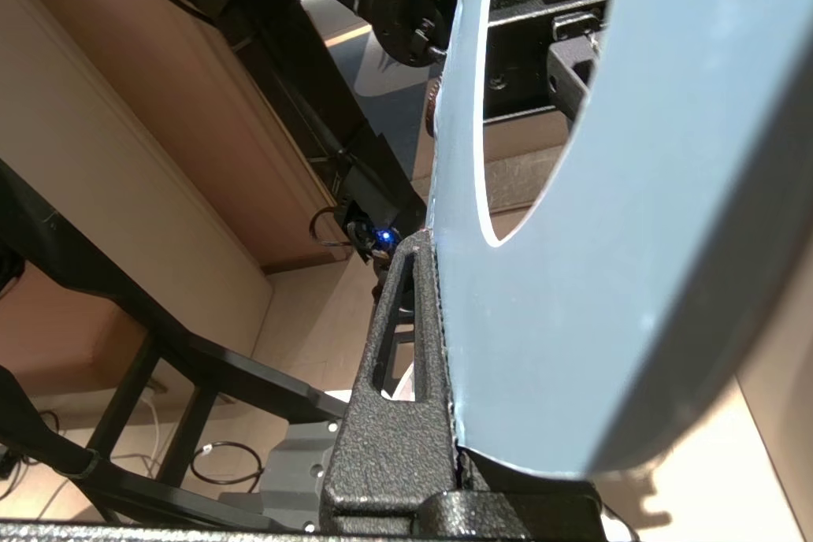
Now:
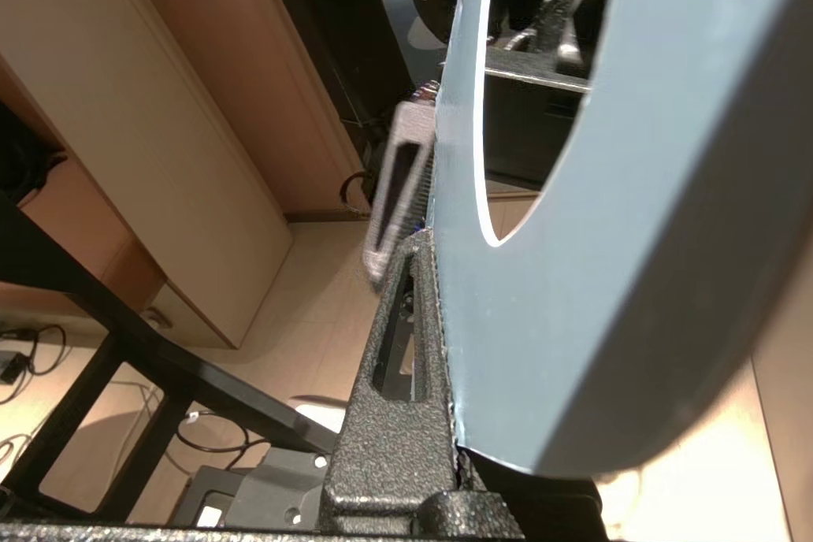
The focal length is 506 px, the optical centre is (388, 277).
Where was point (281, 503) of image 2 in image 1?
[305, 463]
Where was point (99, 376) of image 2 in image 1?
[144, 371]
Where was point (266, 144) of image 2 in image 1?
[236, 202]
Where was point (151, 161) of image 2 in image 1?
[129, 232]
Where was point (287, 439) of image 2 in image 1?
[302, 411]
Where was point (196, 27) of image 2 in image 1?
[157, 104]
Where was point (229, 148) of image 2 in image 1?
[201, 211]
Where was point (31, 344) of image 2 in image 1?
hidden
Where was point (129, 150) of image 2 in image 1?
[107, 225]
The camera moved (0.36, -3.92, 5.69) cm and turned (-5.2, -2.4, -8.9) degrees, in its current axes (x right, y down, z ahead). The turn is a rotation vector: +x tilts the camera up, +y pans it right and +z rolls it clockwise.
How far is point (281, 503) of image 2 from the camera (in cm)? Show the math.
In image 1: (305, 463)
Lens distortion: small
With the camera's turn undone = (305, 463) rotated by (5.2, 2.4, 8.9) degrees = (305, 399)
Disparity in y = 399 - 503 = -104 px
Pixels from centre = 399 - 277 = 122 px
Depth = (focal length * move down - pixels from centre * move ahead) / disparity = (506 * (-3.92) - 122 * 5.69) / (-104) = (-1983.52 - 694.18) / (-104) = -2677.7 / (-104) = 25.7 cm
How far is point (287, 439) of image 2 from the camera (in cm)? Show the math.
In image 1: (302, 411)
Lens distortion: small
With the camera's turn undone = (302, 411) rotated by (5.2, 2.4, 8.9) degrees = (309, 350)
Disparity in y = 350 - 439 = -89 px
Pixels from centre = 350 - 277 = 73 px
Depth = (focal length * move down - pixels from centre * move ahead) / disparity = (506 * (-3.92) - 73 * 5.69) / (-89) = (-1983.52 - 415.37) / (-89) = -2398.89 / (-89) = 27.0 cm
